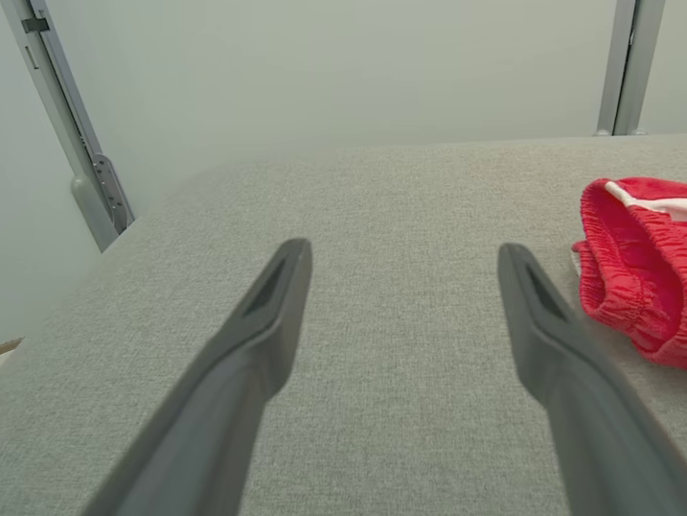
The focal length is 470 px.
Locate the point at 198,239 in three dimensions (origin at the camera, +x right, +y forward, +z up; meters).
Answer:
(-0.120, 0.404, 0.016)

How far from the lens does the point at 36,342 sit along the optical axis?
34.6cm

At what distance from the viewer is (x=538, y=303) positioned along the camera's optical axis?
86 mm

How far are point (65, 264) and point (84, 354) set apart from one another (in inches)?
24.22

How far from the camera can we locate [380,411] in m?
0.240

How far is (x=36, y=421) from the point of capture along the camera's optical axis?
0.277 m

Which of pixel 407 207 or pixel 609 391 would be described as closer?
pixel 609 391

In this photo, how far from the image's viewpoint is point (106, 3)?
0.815m

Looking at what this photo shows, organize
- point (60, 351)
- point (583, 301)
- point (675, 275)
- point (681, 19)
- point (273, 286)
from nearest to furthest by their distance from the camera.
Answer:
point (273, 286) → point (675, 275) → point (583, 301) → point (60, 351) → point (681, 19)

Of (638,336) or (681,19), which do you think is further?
(681,19)

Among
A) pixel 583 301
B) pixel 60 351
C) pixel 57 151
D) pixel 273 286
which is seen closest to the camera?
pixel 273 286

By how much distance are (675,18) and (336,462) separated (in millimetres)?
868

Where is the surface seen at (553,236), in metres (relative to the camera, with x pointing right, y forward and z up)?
(0.152, 0.325, 0.016)

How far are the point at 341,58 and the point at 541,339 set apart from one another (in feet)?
2.697

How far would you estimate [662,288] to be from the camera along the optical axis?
0.217 m

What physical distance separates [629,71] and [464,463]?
2.674ft

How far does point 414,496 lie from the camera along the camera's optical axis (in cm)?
20.8

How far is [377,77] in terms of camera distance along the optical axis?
2.700 ft

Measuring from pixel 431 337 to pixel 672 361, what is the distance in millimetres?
122

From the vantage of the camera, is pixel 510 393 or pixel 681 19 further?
pixel 681 19

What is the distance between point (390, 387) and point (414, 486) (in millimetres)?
52

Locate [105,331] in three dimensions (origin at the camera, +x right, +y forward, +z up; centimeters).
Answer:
(-15.7, 32.8, -4.8)

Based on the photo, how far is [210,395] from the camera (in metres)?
0.072
